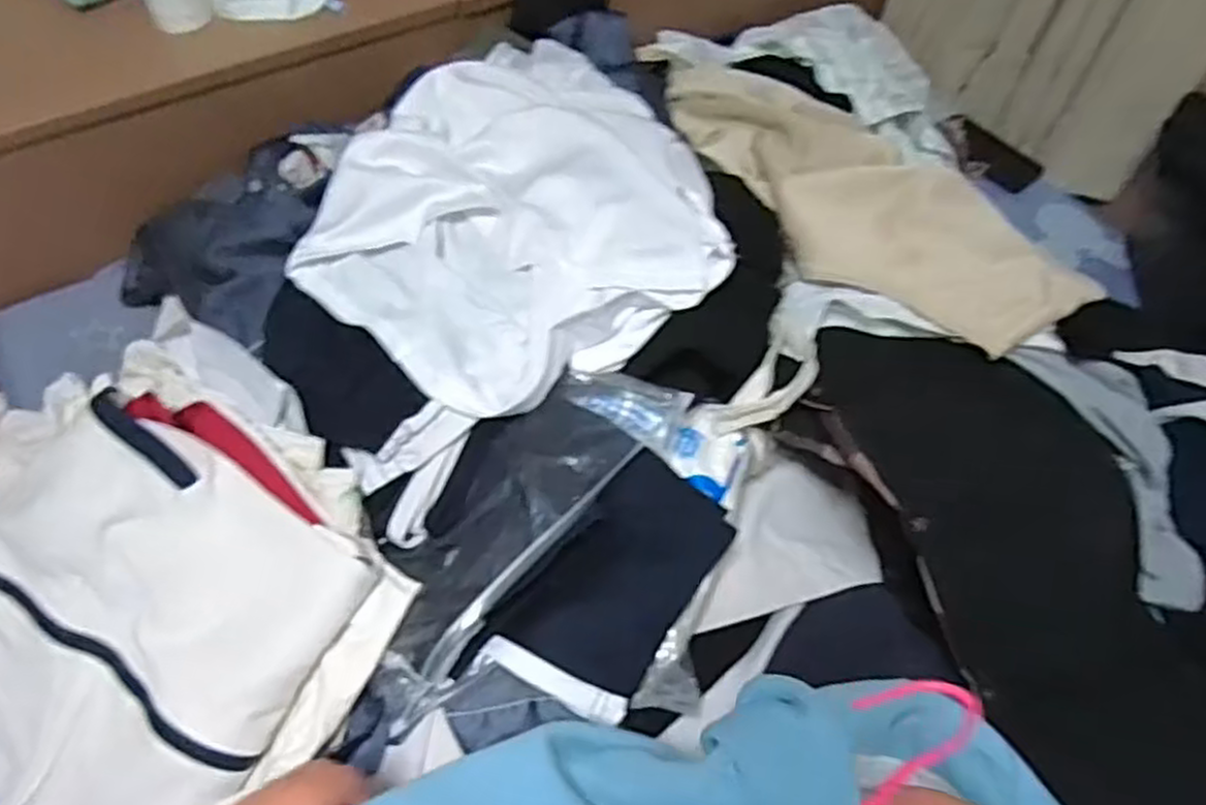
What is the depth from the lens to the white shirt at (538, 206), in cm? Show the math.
Opposite edges: (386, 353), (646, 104)
Real size across the line of sight: about 31.6 cm
Size in the image = sqrt((646 - 386)^2 + (353 - 104)^2) = 360 px
Focal length: about 800 px
Depth = focal length * real size / size in the image = 800 * 31.6 / 360 = 70.2 cm
